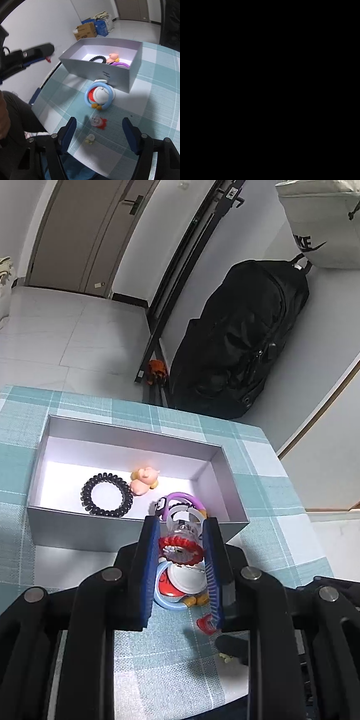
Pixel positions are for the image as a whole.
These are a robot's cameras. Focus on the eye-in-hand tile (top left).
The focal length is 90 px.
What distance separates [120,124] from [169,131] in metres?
0.09

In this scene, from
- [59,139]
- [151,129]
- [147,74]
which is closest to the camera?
[59,139]

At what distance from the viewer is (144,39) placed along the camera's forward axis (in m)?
0.88

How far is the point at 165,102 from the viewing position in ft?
0.35

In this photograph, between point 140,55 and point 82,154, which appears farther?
point 140,55

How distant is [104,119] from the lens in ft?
0.46

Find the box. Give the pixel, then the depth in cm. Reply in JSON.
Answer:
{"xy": [97, 69], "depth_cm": 14.4}

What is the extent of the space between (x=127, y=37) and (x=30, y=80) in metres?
1.41

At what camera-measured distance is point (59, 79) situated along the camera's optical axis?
0.825ft

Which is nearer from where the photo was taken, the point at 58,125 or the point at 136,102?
the point at 136,102

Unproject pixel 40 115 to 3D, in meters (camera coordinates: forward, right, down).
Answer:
(0.203, -0.140, 0.067)

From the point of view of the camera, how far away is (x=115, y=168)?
8.5 centimetres

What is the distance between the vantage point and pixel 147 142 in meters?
0.05

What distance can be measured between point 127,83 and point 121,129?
7.5 centimetres

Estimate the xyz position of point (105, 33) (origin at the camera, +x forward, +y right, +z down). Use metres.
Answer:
(1.155, 0.220, -0.928)

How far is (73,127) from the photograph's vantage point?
0.325ft

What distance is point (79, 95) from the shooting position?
189 mm

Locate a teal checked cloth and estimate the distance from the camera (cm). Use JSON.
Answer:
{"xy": [159, 110], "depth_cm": 10.7}

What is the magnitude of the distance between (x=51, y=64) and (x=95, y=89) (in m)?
1.01
